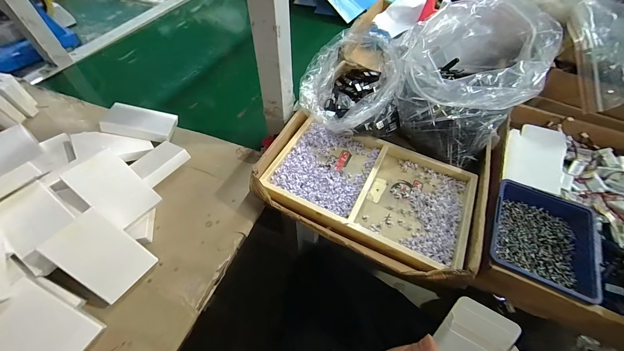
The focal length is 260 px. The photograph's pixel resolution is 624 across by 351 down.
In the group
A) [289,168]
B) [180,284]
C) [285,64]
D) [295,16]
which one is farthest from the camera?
[295,16]

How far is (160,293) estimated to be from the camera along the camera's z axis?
1.188 feet

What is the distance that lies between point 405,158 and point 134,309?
0.481m

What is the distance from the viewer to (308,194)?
17.02 inches

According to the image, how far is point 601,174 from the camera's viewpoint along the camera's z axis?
1.462ft

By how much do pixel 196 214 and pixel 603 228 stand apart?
24.30 inches

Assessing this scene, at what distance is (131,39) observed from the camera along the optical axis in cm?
77.5

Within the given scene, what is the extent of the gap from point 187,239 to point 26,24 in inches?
25.81

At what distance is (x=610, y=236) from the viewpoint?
37.8cm

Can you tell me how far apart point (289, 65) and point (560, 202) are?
44.8 centimetres

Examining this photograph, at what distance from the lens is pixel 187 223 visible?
1.391ft

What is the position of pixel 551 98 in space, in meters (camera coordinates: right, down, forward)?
(0.471, -0.150, 0.517)

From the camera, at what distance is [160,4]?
3.032ft

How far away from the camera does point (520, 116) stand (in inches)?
19.92

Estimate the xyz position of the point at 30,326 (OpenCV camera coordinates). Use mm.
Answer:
(-317, 170, 296)

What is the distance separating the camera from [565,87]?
0.487m

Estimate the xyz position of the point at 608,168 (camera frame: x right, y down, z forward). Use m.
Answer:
(0.506, -0.011, 0.449)

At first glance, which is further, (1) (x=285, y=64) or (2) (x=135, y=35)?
(2) (x=135, y=35)

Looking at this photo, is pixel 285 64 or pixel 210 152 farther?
pixel 210 152

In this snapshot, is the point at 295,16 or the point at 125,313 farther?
the point at 295,16

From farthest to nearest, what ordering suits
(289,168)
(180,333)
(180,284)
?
(289,168) → (180,284) → (180,333)

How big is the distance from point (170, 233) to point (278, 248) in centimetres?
32.7

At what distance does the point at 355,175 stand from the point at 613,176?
426 mm
